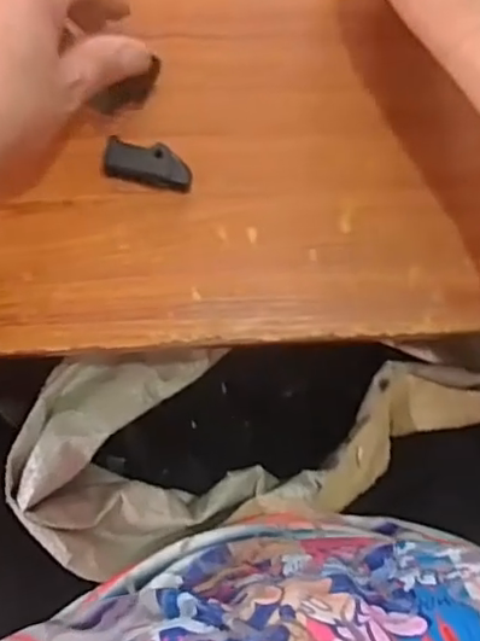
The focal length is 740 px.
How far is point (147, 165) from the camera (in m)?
0.41
